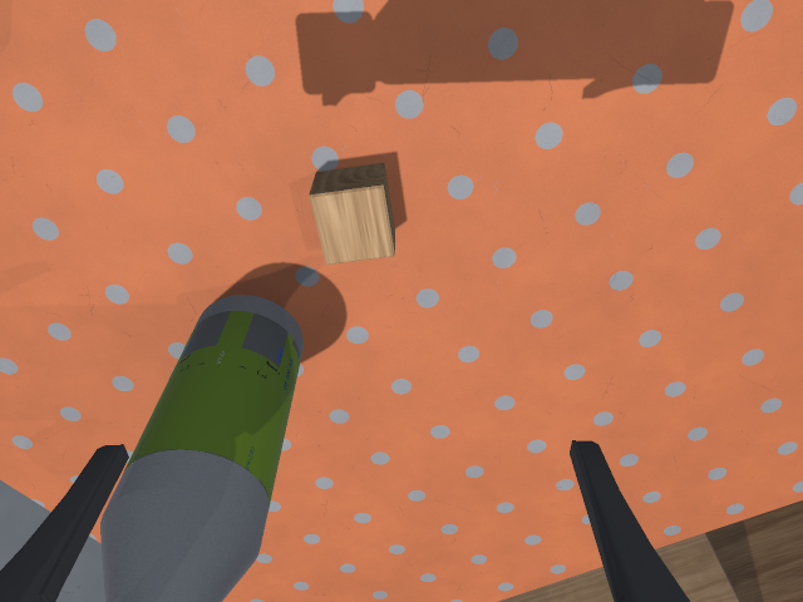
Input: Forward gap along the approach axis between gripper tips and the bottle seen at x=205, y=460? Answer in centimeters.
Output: 5.7 centimeters.
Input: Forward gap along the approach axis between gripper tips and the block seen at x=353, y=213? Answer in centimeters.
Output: 14.2 centimeters.
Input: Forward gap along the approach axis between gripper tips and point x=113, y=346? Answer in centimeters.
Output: 16.8 centimeters.
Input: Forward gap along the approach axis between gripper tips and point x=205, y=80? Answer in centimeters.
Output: 16.9 centimeters.
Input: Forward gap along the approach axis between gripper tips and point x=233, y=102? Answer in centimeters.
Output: 16.9 centimeters.
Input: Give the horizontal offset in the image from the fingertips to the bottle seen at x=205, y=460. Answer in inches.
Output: 2.5 inches to the left.
